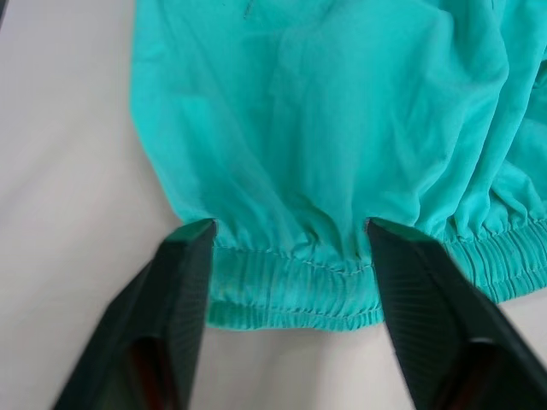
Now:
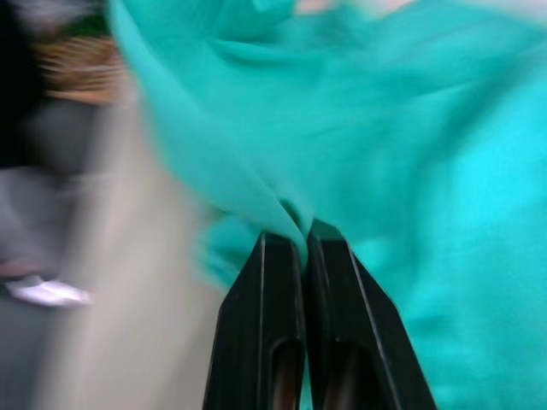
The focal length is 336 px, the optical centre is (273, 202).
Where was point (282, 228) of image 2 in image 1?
moved
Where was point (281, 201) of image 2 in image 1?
moved
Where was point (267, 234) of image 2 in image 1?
on the gripper
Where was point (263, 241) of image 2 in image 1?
on the gripper
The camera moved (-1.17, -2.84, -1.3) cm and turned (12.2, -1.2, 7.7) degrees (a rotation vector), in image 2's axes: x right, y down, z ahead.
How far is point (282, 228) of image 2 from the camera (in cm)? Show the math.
Match in image 1: it moved, so can't triangulate
Estimated depth ≈ 8.0 cm
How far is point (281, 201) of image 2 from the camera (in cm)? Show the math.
Match in image 1: it moved, so can't triangulate
Estimated depth ≈ 8.7 cm
